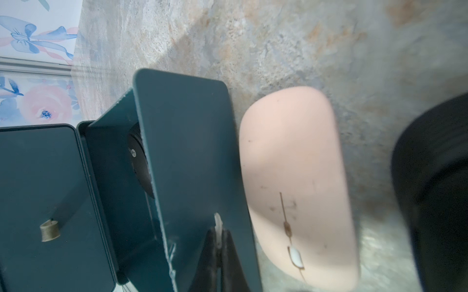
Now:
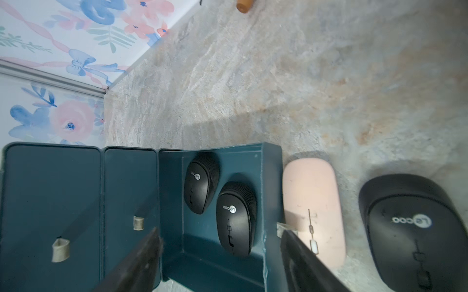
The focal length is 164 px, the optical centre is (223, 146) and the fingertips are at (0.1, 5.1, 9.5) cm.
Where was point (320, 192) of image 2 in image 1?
[302, 157]
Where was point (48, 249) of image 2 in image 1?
out of view
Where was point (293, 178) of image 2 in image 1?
[253, 135]
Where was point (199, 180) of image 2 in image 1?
[138, 158]
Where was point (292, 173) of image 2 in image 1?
[251, 126]
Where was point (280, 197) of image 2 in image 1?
[233, 174]
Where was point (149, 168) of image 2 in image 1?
[65, 152]
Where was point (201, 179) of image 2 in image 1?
[139, 156]
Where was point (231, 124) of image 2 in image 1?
[172, 65]
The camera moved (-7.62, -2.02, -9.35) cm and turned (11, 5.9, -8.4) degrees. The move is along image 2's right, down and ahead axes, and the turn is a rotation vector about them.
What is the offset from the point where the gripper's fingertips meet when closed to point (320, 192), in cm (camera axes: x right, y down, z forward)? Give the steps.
Match in image 1: (302, 157)
Lens distortion: small
Corrected for the turn = (302, 157) rotated by (-11, -5.9, 8.4) degrees = (280, 199)
Disparity in x = 280 - 320 = -40 px
Pixels from centre = 280 - 223 = 57 px
Depth = (focal length · move right - pixels from centre · move ahead) / disparity = (164 · (-7.62) - 57 · (-9.35)) / (-40) = (-1249.68 - (-532.95)) / (-40) = -716.73 / (-40) = 17.9 cm
Right of the camera ≈ 10.7 cm
Down from the camera ≈ 4.7 cm
From the fingertips = (right, down, depth) - fingertips = (10.7, 4.7, 17.9) - (0.1, 5.1, 9.5) = (10.6, -0.4, 8.4) cm
Would the fingertips close on that exact spot? no
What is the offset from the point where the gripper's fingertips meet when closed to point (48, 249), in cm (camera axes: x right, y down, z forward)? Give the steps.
Match in image 1: out of view, so can't triangulate
Estimated depth ≈ 15.6 cm
Right of the camera ≈ -16.7 cm
Down from the camera ≈ 9.2 cm
From the fingertips = (right, down, depth) - fingertips = (-16.7, 9.2, 15.6) - (0.1, 5.1, 9.5) = (-16.8, 4.1, 6.1) cm
Would the fingertips close on that exact spot? no
